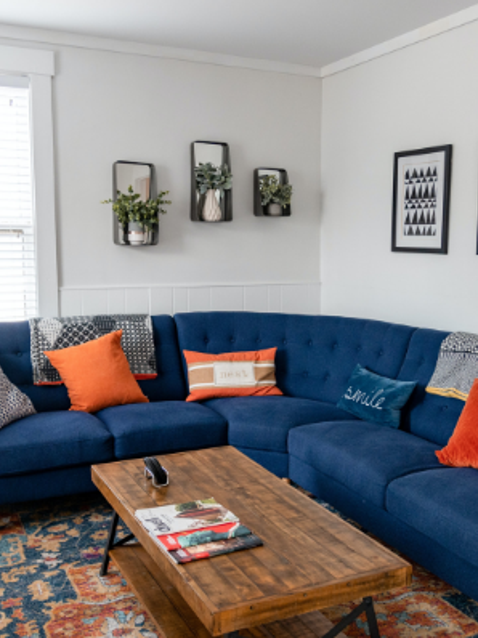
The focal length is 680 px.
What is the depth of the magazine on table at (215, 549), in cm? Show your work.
Opposite edges: (173, 557), (260, 538)
Real size: about 25.6 cm
Size in pixels = sqrt((260 - 173)^2 + (557 - 538)^2) = 89 px
Distance = focal length * real size / size in pixels = 680 * 25.6 / 89 = 195.6 cm
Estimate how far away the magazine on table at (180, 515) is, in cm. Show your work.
Opposite edges: (142, 525), (231, 512)
Real size: about 28.9 cm
Size in pixels = sqrt((231 - 142)^2 + (525 - 512)^2) = 90 px
Distance = focal length * real size / size in pixels = 680 * 28.9 / 90 = 218.4 cm
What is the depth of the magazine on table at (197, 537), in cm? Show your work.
Opposite edges: (160, 543), (246, 527)
Real size: about 26.4 cm
Size in pixels = sqrt((246 - 160)^2 + (543 - 527)^2) = 87 px
Distance = focal length * real size / size in pixels = 680 * 26.4 / 87 = 206.3 cm
